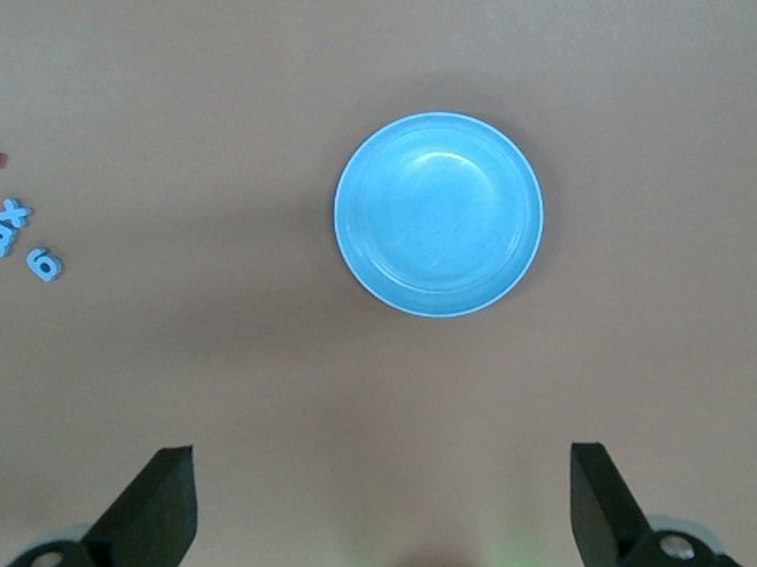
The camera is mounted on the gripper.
object width the blue plate seen at [437, 216]:
19.8 cm.
the blue plate seen at [437, 216] depth estimate:
62.4 cm.
